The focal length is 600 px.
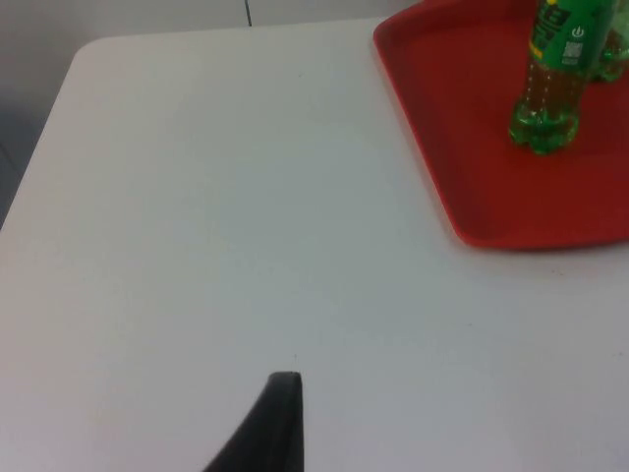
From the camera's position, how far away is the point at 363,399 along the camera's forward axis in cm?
41.8

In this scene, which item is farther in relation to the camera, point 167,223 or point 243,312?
point 167,223

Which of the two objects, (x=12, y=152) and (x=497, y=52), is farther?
(x=12, y=152)

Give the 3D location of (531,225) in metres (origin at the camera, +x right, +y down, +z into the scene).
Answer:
(0.178, -0.018, 0.507)

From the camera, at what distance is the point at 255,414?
0.098 metres

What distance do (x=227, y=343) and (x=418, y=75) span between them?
14.55 inches

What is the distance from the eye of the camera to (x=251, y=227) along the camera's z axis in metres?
0.527

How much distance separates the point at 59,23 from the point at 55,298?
39.8cm

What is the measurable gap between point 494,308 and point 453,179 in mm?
138

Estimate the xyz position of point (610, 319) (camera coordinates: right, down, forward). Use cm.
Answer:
(21.5, 5.3, 44.7)

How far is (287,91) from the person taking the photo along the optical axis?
2.129 ft

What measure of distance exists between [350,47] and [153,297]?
38.1cm

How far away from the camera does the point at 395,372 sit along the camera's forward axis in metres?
0.429

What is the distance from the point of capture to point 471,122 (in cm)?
59.7

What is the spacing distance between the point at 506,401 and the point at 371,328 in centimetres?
10.6

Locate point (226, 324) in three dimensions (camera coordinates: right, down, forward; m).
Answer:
(-0.070, 0.060, 0.464)

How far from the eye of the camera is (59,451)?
40.8 centimetres

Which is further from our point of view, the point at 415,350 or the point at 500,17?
the point at 500,17

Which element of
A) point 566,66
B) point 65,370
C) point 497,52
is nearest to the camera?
point 65,370

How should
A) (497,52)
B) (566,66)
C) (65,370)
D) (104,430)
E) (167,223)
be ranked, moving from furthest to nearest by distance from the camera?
1. (497,52)
2. (167,223)
3. (566,66)
4. (65,370)
5. (104,430)

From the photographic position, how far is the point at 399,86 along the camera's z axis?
2.054 ft

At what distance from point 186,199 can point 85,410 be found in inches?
8.20

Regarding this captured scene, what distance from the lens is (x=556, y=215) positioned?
51.2 cm
